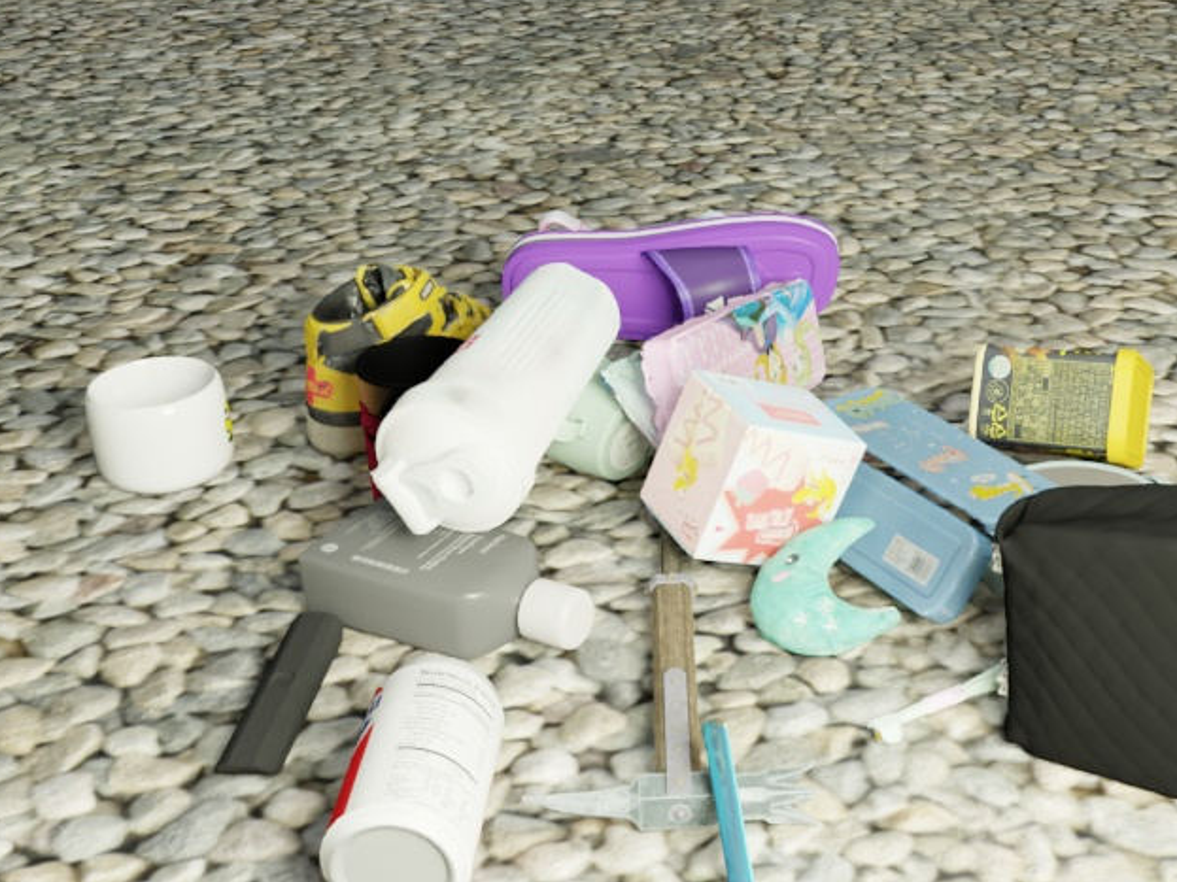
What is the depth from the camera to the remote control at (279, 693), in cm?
97.0
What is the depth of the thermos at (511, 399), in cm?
108.4
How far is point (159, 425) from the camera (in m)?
1.19
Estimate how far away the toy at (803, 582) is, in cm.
102.3
